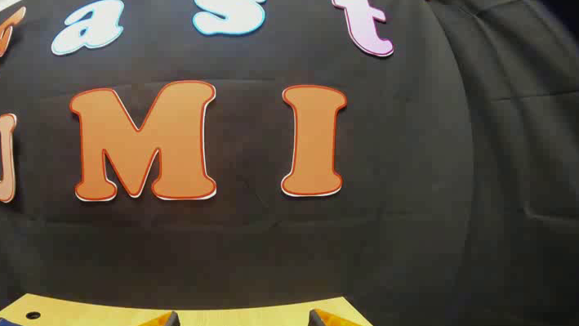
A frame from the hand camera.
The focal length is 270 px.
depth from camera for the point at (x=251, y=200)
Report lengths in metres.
Roughly 0.572 metres.

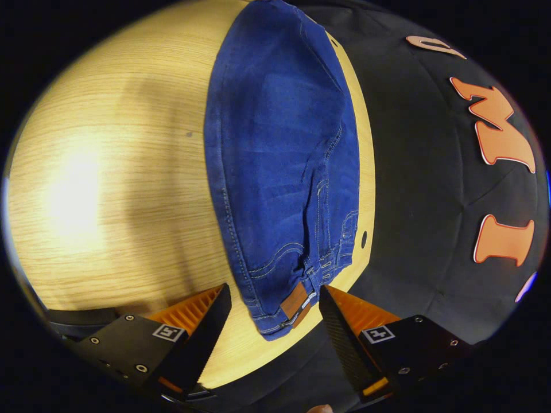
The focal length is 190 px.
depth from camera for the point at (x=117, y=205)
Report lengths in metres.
Roughly 0.075 metres.

